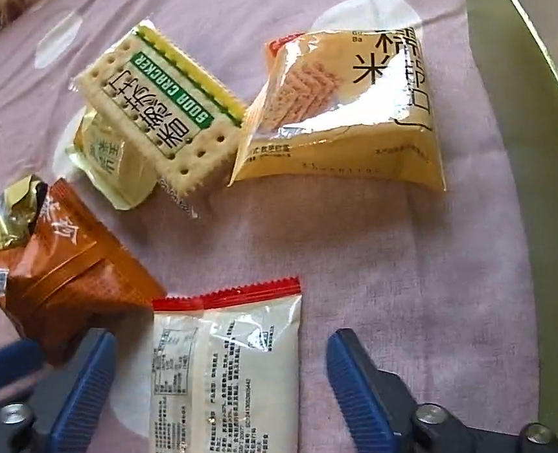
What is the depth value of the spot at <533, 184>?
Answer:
119mm
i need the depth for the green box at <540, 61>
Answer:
84mm
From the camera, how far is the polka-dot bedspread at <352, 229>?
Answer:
163mm
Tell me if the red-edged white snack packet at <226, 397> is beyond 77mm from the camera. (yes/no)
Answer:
Yes
